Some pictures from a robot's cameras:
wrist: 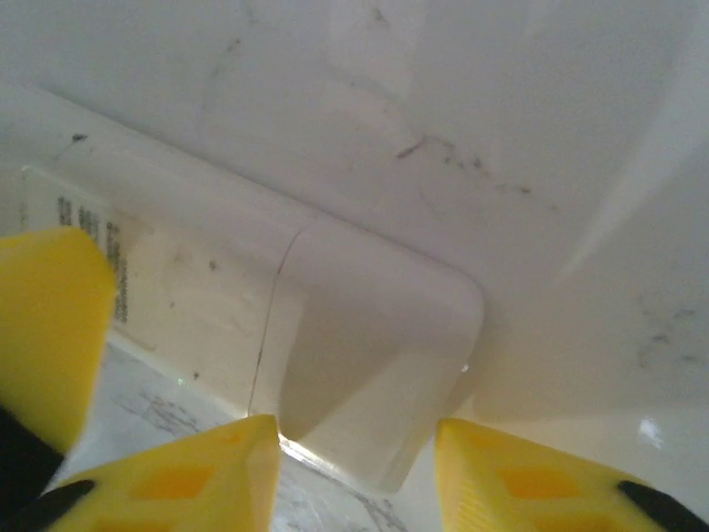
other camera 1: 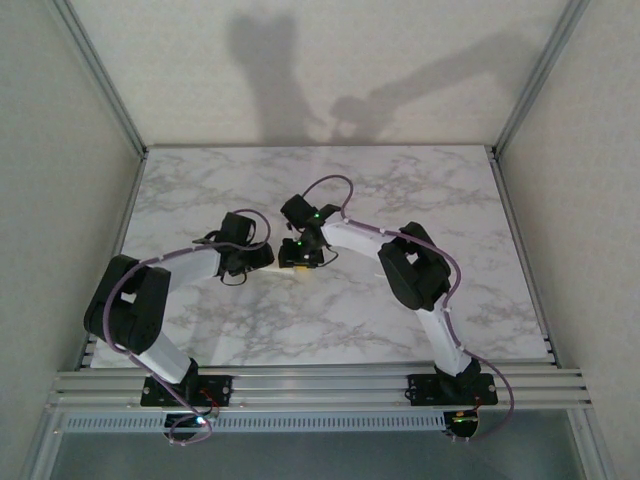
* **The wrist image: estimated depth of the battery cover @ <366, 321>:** 8.1 cm
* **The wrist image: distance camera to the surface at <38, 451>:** 6.7 cm
